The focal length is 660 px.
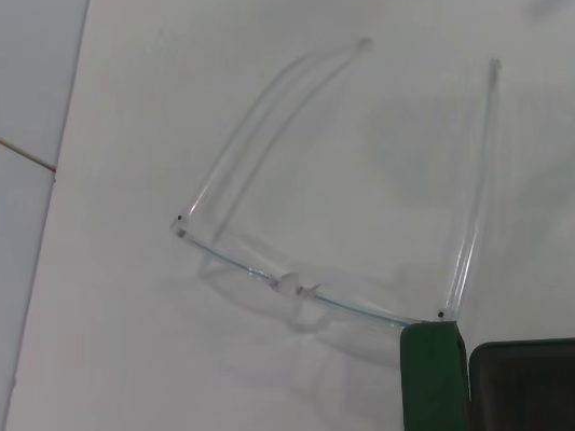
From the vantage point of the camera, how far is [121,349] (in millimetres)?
390

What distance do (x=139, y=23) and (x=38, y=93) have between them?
0.300 feet

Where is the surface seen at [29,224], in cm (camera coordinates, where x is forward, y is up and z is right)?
(44.1, -0.6, -17.3)

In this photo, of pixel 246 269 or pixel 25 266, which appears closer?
pixel 246 269

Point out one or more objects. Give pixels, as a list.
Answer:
- clear glasses [346,230]

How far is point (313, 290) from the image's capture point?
1.133 feet

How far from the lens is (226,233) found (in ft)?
1.267

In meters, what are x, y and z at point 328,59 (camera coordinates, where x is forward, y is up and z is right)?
(0.396, 0.094, 0.025)

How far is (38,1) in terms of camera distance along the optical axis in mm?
468

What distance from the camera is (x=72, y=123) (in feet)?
1.583

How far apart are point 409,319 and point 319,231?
7.3 centimetres

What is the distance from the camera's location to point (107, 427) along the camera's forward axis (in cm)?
37.4

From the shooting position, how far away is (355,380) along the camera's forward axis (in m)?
0.317

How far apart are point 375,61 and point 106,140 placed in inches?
7.86

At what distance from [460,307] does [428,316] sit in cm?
1.5

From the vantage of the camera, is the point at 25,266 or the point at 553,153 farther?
the point at 25,266

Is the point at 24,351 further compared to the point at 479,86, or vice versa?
the point at 24,351

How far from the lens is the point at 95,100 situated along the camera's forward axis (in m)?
0.481
